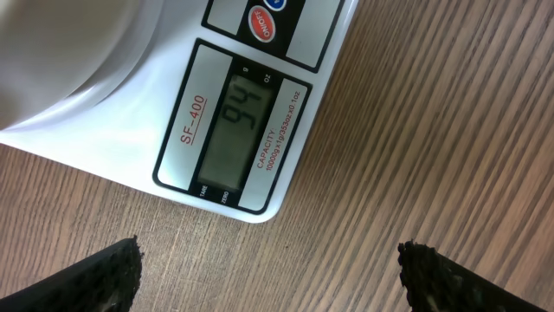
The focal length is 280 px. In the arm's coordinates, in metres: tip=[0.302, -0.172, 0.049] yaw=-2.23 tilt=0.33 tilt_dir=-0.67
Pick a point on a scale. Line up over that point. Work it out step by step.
Scale: at (230, 130)
Spot straight below the gripper: (275, 213)
Offset right in the picture ≈ -0.021 m
Offset up in the picture ≈ 0.040 m
Picture right, in the arm's axes = (cos(yaw), sin(yaw)) = (cos(-2.23), sin(-2.23)) = (-0.612, -0.790)
Picture up, in the arm's axes = (-sin(yaw), cos(yaw)) = (0.790, -0.612)
Move = offset right × picture right + offset up × picture up = -0.021 × (-0.612, -0.790) + 0.040 × (0.790, -0.612) = (0.044, -0.008) m
Goal = tip + move = (0.302, -0.172) + (0.044, -0.008) = (0.346, -0.180) m
Distance to move = √(0.044² + (-0.008)²) = 0.045 m
Lined up before moving (within 0.02 m)? 0.045 ≥ 0.02, so no
